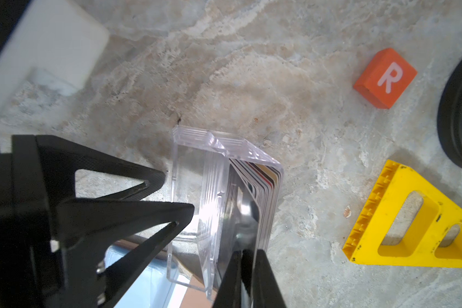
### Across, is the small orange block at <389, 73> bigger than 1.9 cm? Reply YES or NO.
YES

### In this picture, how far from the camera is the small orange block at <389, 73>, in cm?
13.8

